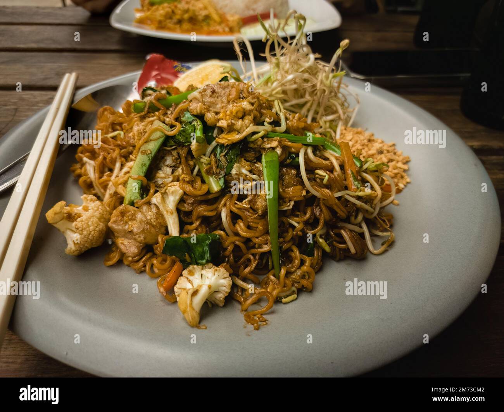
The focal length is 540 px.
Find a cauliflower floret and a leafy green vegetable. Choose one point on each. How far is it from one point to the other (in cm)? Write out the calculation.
Cauliflower floret: pixel (80, 223), depth ≈ 27.9 cm
Leafy green vegetable: pixel (272, 202), depth ≈ 27.8 cm
Difference across the image ≈ 9.9 cm
Depth difference = 27.9 - 27.8 = 0.1 cm
Straight-line distance = √(difference across the image² + depth difference²) = √(9.9² + 0.1²) = 9.9 cm
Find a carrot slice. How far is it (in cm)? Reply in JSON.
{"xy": [349, 166], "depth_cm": 29.6}
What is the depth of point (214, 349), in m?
0.234
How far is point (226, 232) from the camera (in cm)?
29.6
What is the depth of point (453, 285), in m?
0.258
